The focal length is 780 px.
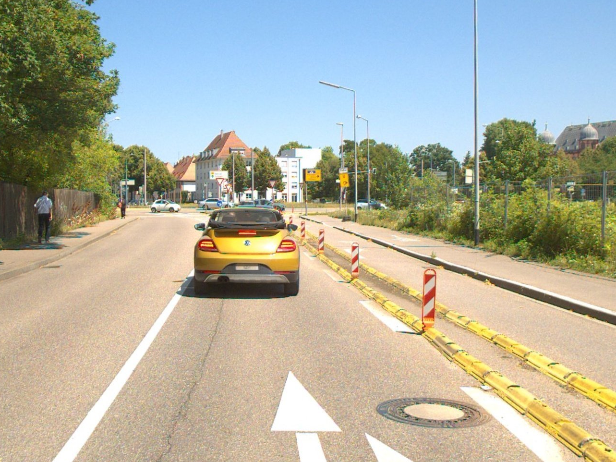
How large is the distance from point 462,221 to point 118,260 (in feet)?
43.1

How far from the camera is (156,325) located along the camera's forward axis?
10.2 m

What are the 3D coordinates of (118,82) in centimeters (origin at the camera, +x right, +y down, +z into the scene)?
(-565, -421, 2276)

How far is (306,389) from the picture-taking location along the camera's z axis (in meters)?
6.62

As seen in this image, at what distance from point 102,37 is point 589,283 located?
16.4 m

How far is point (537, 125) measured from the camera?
42098 mm

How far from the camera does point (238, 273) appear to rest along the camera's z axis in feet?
39.5

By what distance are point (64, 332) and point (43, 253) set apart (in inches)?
537

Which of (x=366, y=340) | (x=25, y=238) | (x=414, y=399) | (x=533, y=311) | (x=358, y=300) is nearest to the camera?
(x=414, y=399)

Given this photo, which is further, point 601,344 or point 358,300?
point 358,300

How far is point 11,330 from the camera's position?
32.4 ft

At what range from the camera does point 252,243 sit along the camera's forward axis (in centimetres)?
1228

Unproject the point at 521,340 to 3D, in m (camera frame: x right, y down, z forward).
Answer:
(2.52, 1.23, 9.37)

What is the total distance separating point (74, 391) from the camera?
647 cm

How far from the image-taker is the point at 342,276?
17.0m

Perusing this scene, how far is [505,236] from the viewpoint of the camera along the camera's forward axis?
2354 cm

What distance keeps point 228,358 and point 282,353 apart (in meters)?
0.61

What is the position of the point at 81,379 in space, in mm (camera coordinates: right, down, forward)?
(-2063, 1290, 7021)

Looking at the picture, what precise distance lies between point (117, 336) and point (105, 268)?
9911mm

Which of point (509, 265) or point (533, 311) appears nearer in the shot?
point (533, 311)

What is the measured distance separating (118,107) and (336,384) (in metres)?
18.7

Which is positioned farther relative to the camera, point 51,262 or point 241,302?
point 51,262

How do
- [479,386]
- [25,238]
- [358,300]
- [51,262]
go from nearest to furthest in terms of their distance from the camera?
[479,386] < [358,300] < [51,262] < [25,238]
